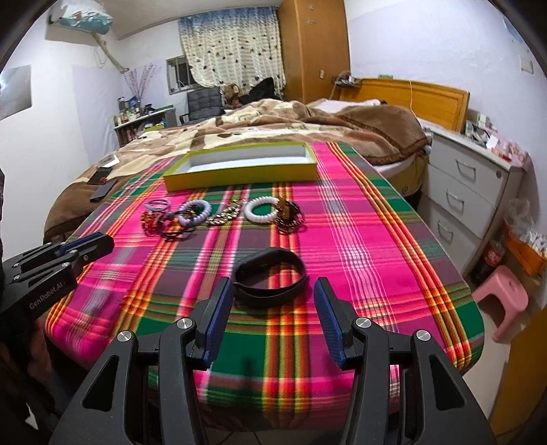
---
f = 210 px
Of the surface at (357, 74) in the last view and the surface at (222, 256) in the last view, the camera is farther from the surface at (357, 74) in the last view.
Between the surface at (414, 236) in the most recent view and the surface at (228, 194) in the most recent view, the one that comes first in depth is the surface at (414, 236) in the most recent view.
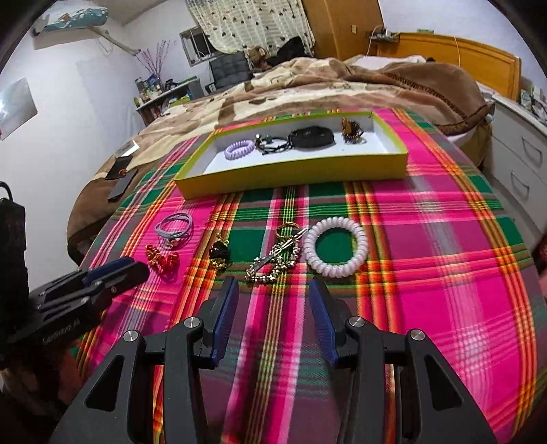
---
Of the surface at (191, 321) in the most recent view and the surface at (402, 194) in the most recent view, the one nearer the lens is the surface at (191, 321) in the most recent view.
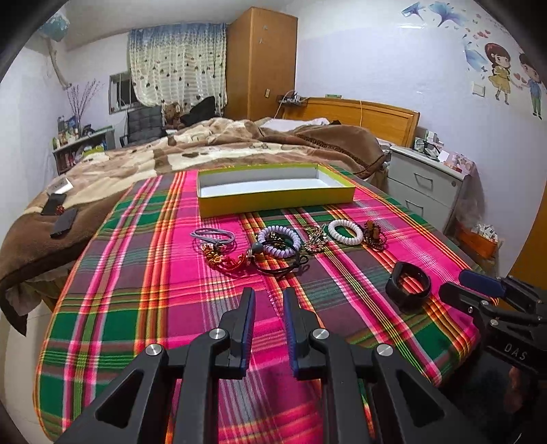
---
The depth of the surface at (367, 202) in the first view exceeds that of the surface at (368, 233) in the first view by 2.3 in.
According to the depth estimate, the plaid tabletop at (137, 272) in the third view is 7.8 in from the camera.
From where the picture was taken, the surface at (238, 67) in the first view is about 82.8 in away.
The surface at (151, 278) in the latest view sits 7.7 in from the camera.
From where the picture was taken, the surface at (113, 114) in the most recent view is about 66.0 in away.
